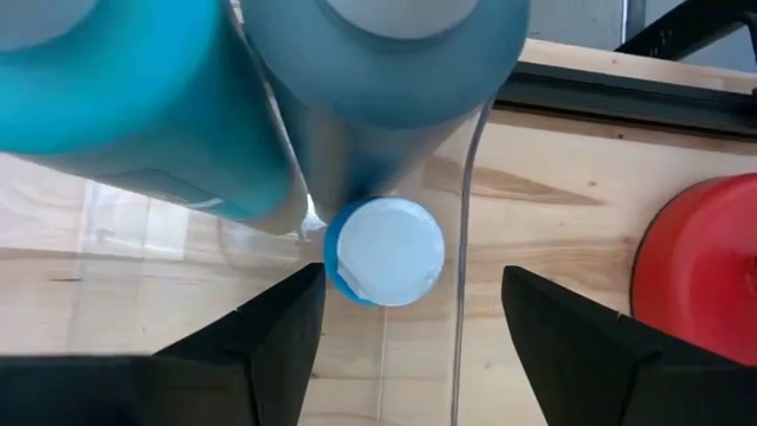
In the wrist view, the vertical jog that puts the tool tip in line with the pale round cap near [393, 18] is sixty-three millimetres up.
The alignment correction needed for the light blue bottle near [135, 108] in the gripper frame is forty-seven millimetres left and fifty-one millimetres up.
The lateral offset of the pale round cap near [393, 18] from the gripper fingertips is eight millimetres left.
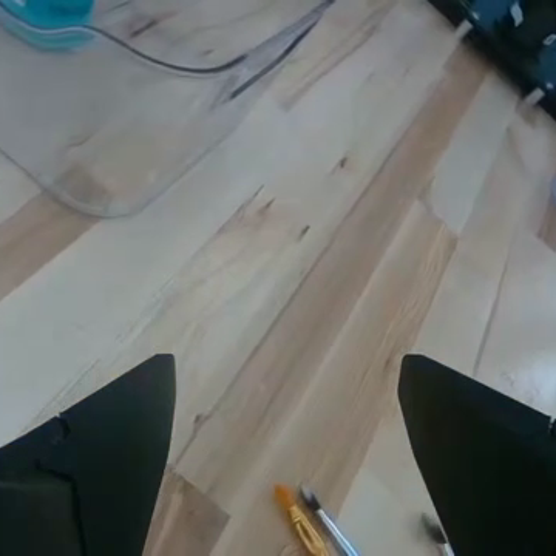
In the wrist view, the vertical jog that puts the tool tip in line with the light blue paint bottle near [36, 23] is ninety-five millimetres up.
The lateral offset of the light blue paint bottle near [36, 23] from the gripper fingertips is one hundred twenty-seven millimetres left.
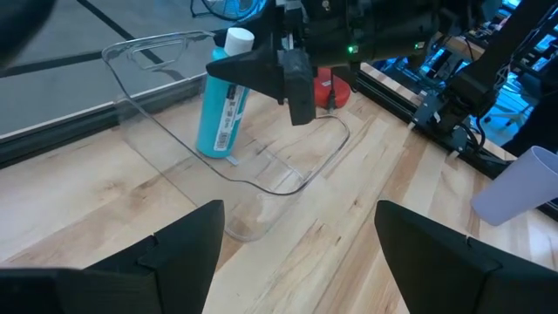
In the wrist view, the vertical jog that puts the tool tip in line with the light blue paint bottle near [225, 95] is seventeen millimetres up.
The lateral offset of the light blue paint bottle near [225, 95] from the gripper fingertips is seventy millimetres left.
